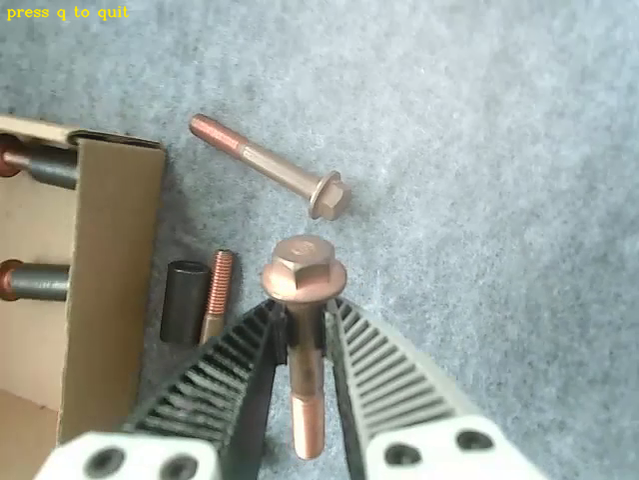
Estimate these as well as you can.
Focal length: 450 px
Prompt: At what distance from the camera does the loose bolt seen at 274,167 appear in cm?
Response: 18.0 centimeters

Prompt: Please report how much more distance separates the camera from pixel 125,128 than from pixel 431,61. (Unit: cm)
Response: 3.9 centimeters

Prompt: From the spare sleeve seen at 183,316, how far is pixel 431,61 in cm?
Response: 14.3 centimeters

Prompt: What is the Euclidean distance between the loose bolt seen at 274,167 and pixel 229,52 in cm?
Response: 5.3 centimeters

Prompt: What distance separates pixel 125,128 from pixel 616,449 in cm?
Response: 24.0 centimeters

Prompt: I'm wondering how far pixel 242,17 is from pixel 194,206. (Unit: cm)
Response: 8.1 centimeters

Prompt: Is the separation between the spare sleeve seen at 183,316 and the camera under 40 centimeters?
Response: yes

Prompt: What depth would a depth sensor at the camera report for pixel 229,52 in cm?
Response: 18.8 centimeters

